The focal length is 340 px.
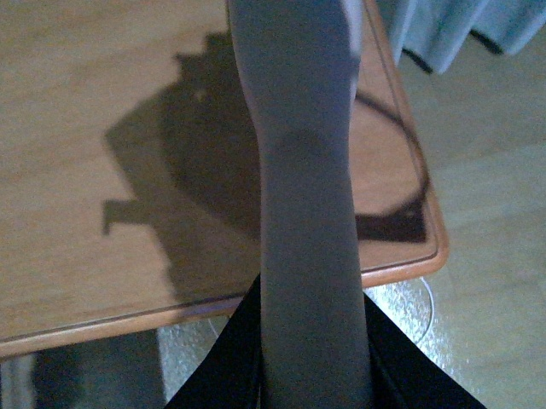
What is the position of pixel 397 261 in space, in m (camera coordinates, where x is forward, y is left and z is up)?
(0.182, -0.067, -0.028)

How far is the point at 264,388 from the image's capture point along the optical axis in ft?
0.23

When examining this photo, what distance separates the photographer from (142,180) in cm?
21.4

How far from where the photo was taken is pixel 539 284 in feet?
2.14

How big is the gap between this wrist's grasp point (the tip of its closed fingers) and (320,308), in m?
0.03

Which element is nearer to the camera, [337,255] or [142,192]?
[337,255]

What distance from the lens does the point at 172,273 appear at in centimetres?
20.1

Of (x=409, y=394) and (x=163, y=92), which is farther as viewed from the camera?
(x=163, y=92)

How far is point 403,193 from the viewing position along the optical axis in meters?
0.19

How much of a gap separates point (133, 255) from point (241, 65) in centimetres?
15.1

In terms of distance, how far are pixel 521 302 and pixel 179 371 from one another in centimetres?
69.3

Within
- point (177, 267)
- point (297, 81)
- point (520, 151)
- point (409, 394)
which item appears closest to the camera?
point (409, 394)

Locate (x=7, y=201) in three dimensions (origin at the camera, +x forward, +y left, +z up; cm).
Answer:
(22.5, 17.8, 0.5)

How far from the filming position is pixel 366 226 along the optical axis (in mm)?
188

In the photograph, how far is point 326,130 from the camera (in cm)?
8.5

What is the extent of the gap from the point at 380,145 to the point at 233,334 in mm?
152

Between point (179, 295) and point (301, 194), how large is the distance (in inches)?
5.69

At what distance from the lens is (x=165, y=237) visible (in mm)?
205

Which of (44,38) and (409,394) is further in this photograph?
(44,38)

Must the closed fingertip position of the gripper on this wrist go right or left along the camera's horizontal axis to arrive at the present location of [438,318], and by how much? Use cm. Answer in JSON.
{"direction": "right", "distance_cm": 31.9}

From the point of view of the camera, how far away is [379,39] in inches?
8.08

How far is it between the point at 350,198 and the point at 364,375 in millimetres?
40

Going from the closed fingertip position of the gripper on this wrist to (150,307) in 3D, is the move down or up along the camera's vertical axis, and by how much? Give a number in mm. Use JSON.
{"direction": "down", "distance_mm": 36}

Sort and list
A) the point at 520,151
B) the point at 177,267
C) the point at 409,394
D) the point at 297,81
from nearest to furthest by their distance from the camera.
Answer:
the point at 409,394 → the point at 297,81 → the point at 177,267 → the point at 520,151

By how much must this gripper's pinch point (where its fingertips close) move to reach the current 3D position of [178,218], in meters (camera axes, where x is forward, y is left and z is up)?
(0.106, 0.065, 0.016)

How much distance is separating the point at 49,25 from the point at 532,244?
828 millimetres

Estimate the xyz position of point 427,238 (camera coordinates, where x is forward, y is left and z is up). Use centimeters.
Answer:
(18.2, -8.3, -1.6)
